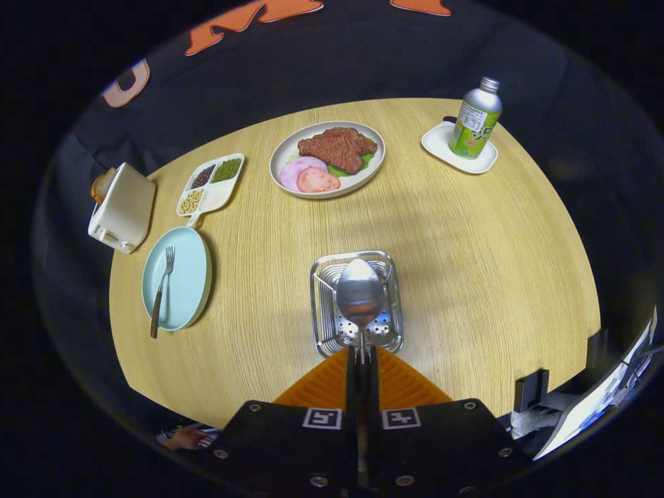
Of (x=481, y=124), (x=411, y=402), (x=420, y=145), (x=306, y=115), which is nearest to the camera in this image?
(x=411, y=402)

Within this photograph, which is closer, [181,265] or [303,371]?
[303,371]

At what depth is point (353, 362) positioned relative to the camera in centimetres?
11.4

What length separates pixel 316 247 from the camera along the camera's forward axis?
0.313m

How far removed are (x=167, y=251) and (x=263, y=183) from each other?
0.826 ft

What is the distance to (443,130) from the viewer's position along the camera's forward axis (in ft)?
1.164

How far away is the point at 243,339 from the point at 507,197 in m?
0.492

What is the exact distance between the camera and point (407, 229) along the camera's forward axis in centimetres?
29.7

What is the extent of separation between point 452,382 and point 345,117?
0.594m

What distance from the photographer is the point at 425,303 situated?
0.835 ft

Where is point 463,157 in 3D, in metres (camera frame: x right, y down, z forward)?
(0.226, -0.193, 0.324)

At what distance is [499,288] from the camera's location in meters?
0.237

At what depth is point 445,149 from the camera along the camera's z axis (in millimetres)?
338

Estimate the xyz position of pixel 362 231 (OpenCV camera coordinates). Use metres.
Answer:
(0.042, -0.028, 0.307)

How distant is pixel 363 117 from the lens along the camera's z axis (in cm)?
41.8

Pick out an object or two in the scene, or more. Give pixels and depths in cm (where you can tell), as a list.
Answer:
- white coaster (475, 165): 31.5 cm
- green bottle (475, 118): 22.9 cm
- pale blue plate (188, 270): 34.8 cm
- fork (157, 304)
- square wire cutlery holder (327, 324)
- metal spoon (360, 294): 15.6 cm

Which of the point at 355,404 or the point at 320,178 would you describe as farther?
the point at 320,178

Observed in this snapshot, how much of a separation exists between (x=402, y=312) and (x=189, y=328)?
0.359 meters
